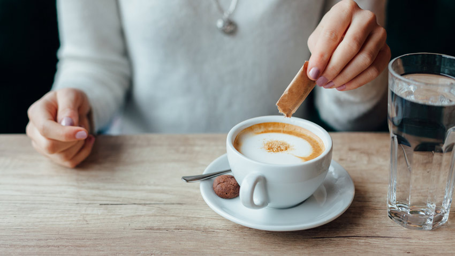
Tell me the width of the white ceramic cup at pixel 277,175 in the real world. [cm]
9.3
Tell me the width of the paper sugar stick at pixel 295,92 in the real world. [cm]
2.2
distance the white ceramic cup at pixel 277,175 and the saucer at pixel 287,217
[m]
0.049
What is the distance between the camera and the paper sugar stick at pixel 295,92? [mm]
559
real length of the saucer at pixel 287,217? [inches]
5.6
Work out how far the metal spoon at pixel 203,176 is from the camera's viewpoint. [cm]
58.6
